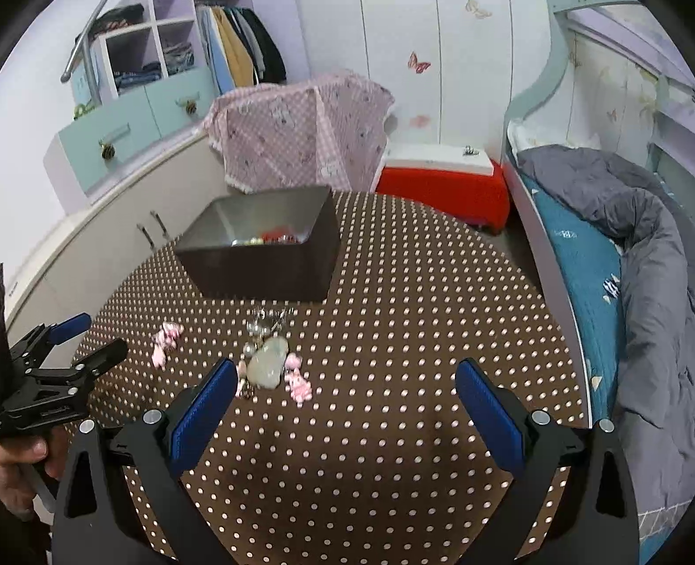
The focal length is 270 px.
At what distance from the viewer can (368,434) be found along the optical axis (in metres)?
0.154

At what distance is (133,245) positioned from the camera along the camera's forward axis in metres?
0.640

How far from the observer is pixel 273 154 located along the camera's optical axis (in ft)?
2.988

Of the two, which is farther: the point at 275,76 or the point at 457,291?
the point at 275,76

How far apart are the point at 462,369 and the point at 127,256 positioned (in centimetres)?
89.1

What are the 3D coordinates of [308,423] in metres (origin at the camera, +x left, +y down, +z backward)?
(0.026, 0.094, -0.164)

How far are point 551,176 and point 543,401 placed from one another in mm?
1105

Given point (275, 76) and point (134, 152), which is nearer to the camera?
point (134, 152)

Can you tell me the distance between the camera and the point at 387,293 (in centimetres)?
23.5

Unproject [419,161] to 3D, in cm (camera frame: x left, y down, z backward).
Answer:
(-35.1, -58.7, -120.4)

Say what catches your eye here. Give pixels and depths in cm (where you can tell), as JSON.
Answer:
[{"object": "red-and-white box", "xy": [443, 183], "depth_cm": 119.7}, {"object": "grey duvet", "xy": [632, 244]}, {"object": "pink charm", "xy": [165, 343], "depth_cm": 21.6}]

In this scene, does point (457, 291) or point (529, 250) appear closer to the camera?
point (457, 291)

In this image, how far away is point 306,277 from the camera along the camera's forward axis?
21.7cm

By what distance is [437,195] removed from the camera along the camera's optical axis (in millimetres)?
1254

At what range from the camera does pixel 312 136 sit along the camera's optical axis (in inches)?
32.28

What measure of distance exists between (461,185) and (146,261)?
50.22 inches

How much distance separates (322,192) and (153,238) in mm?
758

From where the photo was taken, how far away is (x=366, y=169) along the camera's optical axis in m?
1.172
